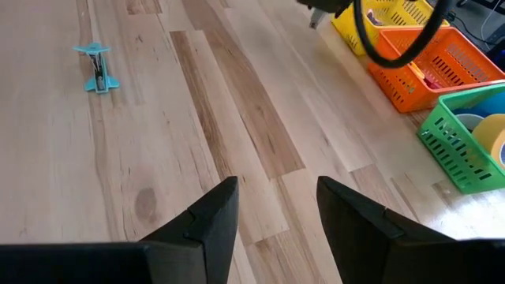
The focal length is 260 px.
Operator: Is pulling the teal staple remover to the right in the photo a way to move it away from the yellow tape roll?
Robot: No.
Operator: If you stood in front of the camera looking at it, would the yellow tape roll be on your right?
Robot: No.
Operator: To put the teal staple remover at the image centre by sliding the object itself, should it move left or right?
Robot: Right.
